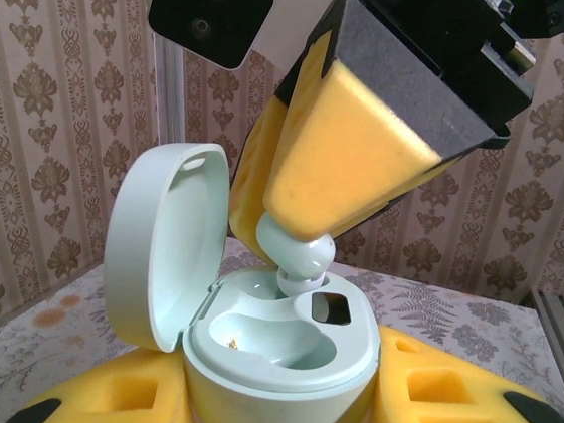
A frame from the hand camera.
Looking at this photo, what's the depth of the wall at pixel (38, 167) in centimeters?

About 56.8 cm.

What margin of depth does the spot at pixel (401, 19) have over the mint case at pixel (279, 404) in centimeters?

Estimated 5.8 cm.

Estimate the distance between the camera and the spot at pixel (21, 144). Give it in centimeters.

About 53.5 cm.

